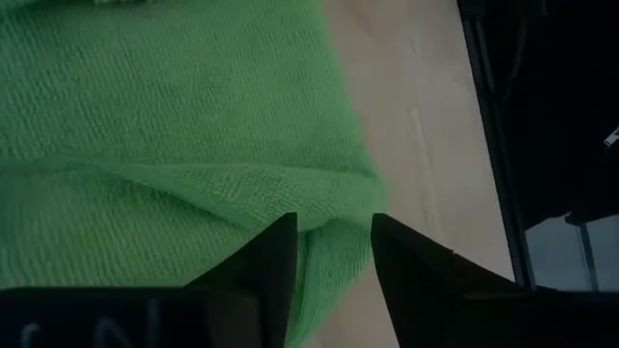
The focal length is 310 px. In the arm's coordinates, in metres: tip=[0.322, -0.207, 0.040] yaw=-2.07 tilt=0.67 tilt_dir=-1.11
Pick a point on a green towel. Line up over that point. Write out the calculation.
Green towel: at (333, 215)
Going straight down, the gripper lands at: (293, 233)
Error right in the picture: about 0.015 m
Error up in the picture: about 0.008 m
Picture right, in the arm's axes = (cos(yaw), sin(yaw)) = (cos(-2.07), sin(-2.07)) = (-0.479, -0.878)
Picture up, in the arm's axes = (-sin(yaw), cos(yaw)) = (0.878, -0.479)
Move = error right * picture right + error up * picture up = 0.015 * (-0.479, -0.878) + 0.008 * (0.878, -0.479) = (0.000, -0.017) m
Target = tip + move = (0.322, -0.207) + (0.000, -0.017) = (0.322, -0.224) m
Length of the move = sqrt(0.000^2 + (-0.017)^2) = 0.017 m
Lined up to begin with (within 0.02 m)? 0.017 < 0.02, so yes
